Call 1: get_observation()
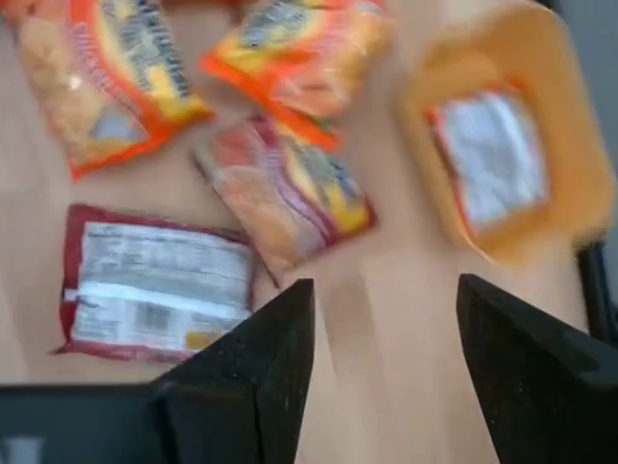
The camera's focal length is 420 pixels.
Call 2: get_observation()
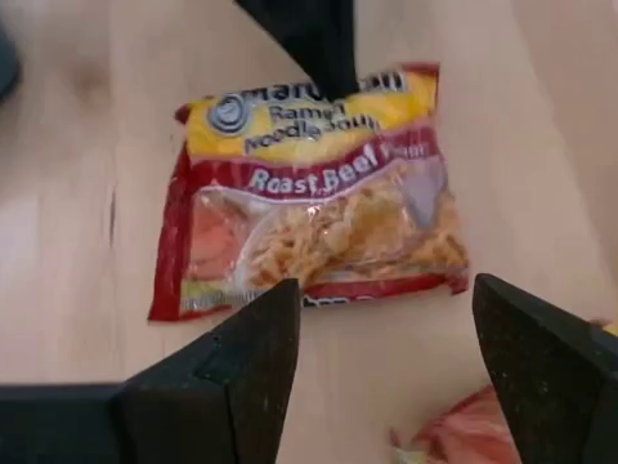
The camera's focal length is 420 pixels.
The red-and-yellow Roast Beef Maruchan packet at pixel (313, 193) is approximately 0.148 m in width.
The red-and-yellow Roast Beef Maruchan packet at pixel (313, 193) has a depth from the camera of 0.202 m.
